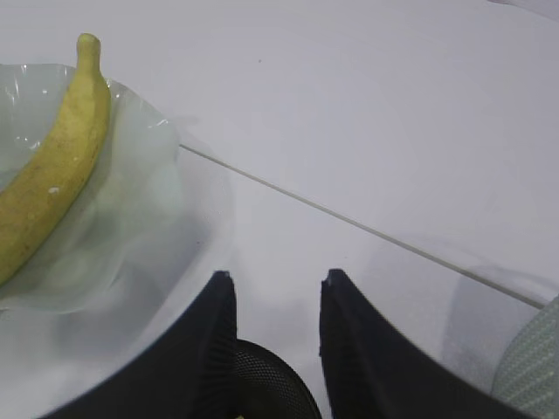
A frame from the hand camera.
How far must the fingertips go to be at the banana @ x=52, y=157, in mm?
258 millimetres

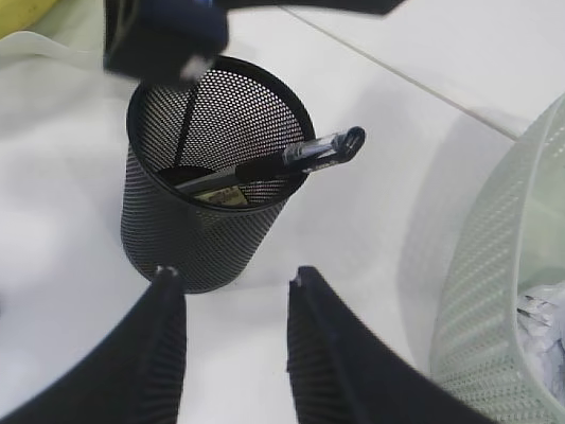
How far must the fingertips go to be at the dark pen @ x=270, y=163, in mm?
109 millimetres

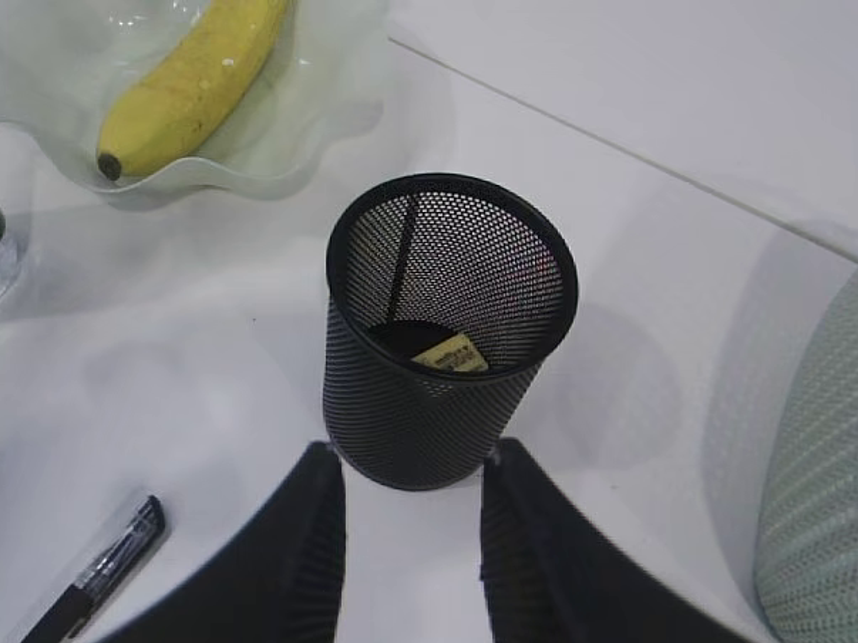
How far must the fingertips go to be at the pale green basket @ x=828, y=514, in mm?
180 millimetres

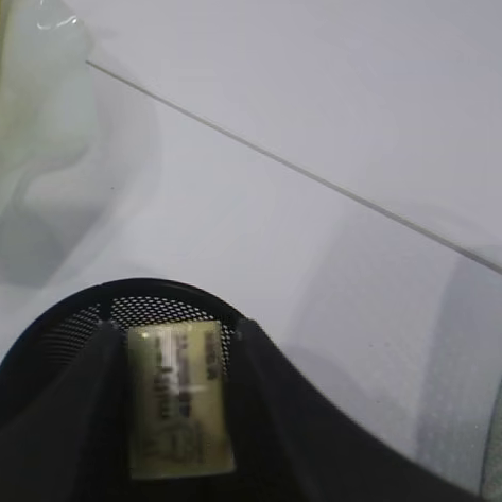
How far must the fingertips go to be at the eraser @ x=177, y=397, in mm?
16 millimetres

